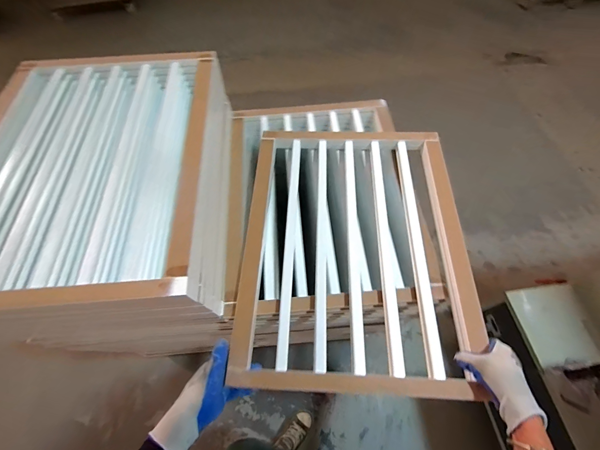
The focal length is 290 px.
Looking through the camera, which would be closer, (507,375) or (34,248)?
(507,375)

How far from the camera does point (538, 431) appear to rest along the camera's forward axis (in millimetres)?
390

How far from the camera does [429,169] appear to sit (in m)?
0.724

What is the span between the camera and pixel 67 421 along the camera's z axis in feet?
4.573

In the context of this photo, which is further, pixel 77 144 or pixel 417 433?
pixel 417 433

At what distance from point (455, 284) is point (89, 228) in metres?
0.750

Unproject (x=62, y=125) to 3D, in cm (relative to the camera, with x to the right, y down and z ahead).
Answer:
(-54.5, -22.8, 66.1)

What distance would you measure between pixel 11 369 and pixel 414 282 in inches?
74.69

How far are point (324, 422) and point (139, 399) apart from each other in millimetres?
944

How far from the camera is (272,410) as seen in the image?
1.327 meters

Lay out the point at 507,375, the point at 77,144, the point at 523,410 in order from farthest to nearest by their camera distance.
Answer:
the point at 77,144 → the point at 507,375 → the point at 523,410

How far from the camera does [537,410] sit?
15.98 inches

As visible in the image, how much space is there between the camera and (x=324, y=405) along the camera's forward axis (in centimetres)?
129.4

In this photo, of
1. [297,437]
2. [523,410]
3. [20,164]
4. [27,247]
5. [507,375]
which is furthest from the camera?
[297,437]

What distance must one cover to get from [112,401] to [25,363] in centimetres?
44.4

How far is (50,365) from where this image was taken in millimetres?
1379

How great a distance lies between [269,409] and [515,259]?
1.488m

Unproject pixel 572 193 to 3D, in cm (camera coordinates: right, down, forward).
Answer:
(170.2, -19.9, 180.6)

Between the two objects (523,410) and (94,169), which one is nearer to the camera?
(523,410)

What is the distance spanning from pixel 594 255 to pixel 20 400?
2.998m

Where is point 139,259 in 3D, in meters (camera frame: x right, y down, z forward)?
(-0.385, 0.084, 0.692)

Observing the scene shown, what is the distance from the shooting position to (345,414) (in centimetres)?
127.8

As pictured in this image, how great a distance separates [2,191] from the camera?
1.818 feet
